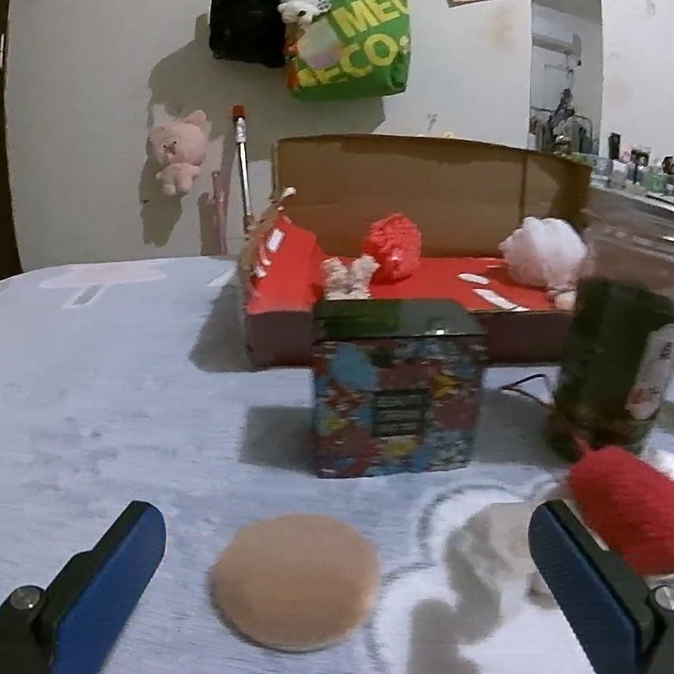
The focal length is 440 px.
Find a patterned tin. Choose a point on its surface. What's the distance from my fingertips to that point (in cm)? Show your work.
Where the fingertips would meet: at (345, 493), depth ~ 13.1 cm
Patterned tin: at (395, 393), depth ~ 16.8 cm
Forward = object depth - fingertip depth = 16.8 - 13.1 = 3.7 cm
Right of the fingertips ~ 1.9 cm
Down from the fingertips ~ -2.9 cm
Distance = sqrt(forward**2 + right**2 + down**2) = sqrt(3.7**2 + 1.9**2 + (-2.9)**2) = 5.1 cm
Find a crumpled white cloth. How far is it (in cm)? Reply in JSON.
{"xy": [479, 543], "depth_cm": 13.7}
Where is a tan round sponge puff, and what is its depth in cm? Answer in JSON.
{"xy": [293, 589], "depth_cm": 12.3}
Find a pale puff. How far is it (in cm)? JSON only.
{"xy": [547, 247], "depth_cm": 38.6}
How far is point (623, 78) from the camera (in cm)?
106.9
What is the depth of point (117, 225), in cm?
123.5
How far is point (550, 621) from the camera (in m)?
0.120
